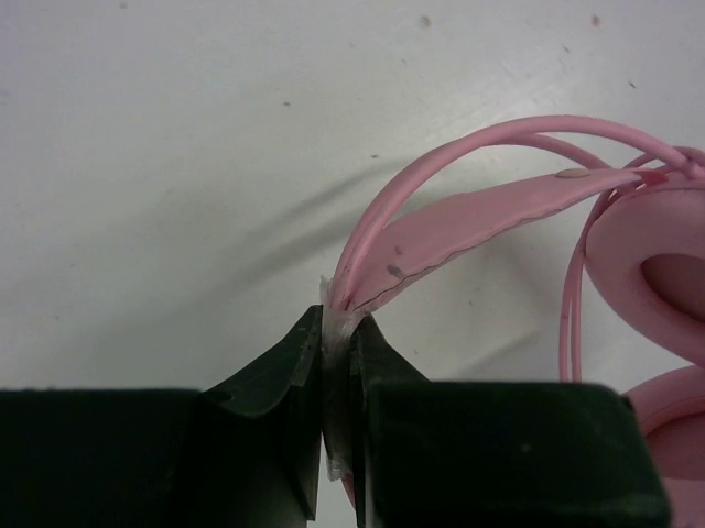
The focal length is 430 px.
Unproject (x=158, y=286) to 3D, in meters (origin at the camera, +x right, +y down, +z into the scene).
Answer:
(-0.127, 0.013, 0.275)

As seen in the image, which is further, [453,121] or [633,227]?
[453,121]

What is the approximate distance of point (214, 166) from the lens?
265mm

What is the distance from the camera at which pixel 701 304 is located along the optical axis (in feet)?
0.524

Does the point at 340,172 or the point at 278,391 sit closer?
the point at 278,391

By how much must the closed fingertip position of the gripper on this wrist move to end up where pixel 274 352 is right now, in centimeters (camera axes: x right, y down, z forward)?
(-1.3, 0.4, -4.8)

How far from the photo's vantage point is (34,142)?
0.257 m

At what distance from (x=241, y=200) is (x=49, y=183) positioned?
0.390ft

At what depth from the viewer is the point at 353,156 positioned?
26.9 cm

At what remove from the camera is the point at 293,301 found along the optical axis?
282 mm

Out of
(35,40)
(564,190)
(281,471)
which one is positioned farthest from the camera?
(35,40)

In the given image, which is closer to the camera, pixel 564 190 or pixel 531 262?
pixel 564 190

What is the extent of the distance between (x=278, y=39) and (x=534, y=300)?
23.6 centimetres

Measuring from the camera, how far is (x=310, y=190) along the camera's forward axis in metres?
0.270

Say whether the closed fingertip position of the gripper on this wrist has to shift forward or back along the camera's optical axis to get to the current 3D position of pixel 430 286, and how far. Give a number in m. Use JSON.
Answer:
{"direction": "forward", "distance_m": 0.136}

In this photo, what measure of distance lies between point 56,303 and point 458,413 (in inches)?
12.37

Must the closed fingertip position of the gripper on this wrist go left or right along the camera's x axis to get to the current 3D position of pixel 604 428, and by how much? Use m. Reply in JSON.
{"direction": "right", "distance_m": 0.024}

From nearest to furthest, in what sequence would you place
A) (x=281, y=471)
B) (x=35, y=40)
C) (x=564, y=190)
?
(x=281, y=471), (x=564, y=190), (x=35, y=40)

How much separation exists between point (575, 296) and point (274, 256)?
204 mm

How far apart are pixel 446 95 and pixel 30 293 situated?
0.965 ft

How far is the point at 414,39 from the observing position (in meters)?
0.259

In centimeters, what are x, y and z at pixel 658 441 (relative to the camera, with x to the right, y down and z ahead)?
(12.3, 7.1, 16.9)

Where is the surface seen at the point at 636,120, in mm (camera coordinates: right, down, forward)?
(184, -95, 274)

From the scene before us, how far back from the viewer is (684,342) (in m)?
0.165

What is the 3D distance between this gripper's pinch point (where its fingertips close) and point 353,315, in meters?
0.026

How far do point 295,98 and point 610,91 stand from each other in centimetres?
20.1

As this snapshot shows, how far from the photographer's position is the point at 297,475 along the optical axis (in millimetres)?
77
